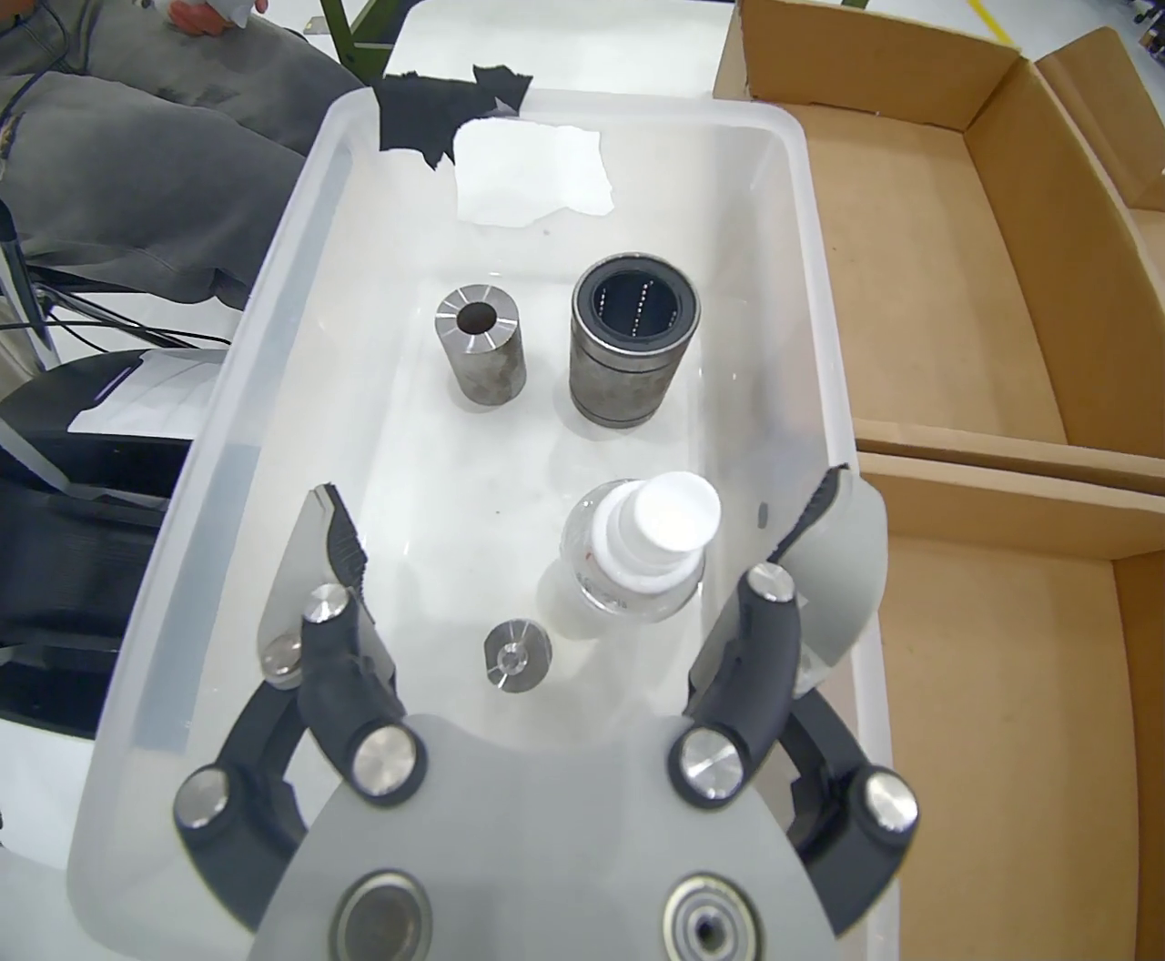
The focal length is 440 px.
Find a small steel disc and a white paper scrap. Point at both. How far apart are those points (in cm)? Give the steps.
Small steel disc: at (515, 655), depth ≈ 15.6 cm
White paper scrap: at (534, 177), depth ≈ 20.5 cm
Offset in the image plane ≈ 20.7 cm
Depth offset = 20.5 - 15.6 = 4.9 cm
Distance = √(offset in the image plane² + depth offset²) = √(20.7² + 4.9²) = 21.3 cm
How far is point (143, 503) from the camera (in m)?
0.57
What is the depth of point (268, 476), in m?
0.15
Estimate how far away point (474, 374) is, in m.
0.21
